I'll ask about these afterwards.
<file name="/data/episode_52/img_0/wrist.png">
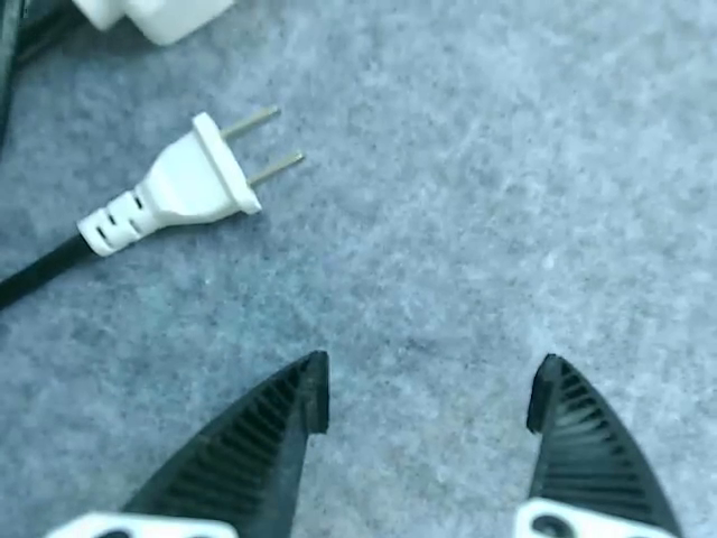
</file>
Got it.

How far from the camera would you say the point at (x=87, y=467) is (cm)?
11.8

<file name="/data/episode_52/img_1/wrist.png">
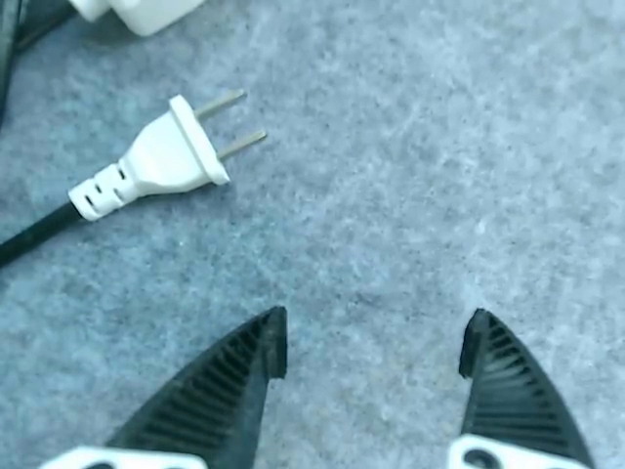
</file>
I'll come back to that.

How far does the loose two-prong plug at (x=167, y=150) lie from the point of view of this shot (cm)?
11.3

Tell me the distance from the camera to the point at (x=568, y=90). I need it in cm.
13.5

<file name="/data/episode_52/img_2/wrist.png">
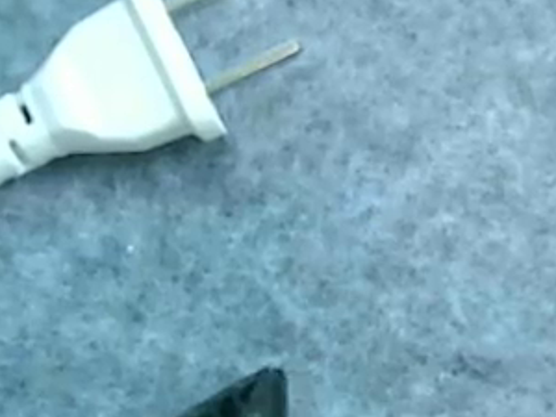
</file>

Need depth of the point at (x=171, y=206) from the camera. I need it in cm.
12.5

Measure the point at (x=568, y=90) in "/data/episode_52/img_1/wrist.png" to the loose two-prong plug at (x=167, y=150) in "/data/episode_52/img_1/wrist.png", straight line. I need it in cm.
11.9

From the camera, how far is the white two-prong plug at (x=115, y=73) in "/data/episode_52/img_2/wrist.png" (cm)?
11.6

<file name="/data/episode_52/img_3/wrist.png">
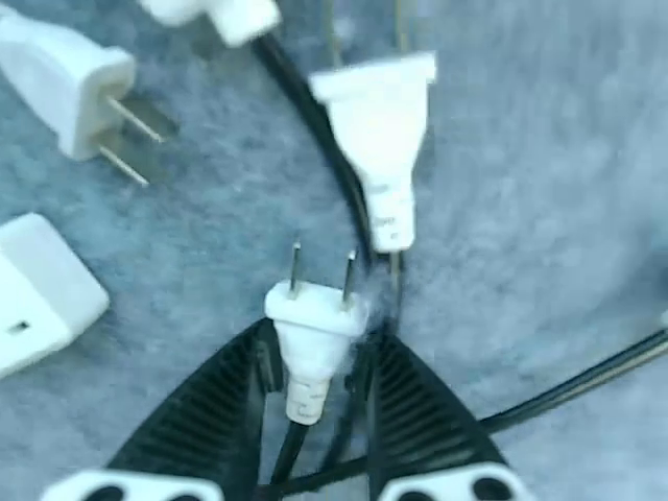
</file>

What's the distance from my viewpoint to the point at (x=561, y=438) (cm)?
13.6

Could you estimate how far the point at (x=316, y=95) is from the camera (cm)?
9.3

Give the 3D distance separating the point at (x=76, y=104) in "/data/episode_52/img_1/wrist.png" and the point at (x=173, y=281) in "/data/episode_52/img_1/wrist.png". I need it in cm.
5.5

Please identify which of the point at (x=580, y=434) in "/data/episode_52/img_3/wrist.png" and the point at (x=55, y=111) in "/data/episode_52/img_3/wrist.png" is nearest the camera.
point at (x=55, y=111) in "/data/episode_52/img_3/wrist.png"

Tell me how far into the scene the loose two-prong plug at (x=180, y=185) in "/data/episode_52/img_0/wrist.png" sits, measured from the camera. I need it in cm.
11.3

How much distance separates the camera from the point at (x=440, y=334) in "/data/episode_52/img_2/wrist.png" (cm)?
12.4

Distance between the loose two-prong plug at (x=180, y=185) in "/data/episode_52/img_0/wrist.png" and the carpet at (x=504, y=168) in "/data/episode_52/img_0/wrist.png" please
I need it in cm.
7.9

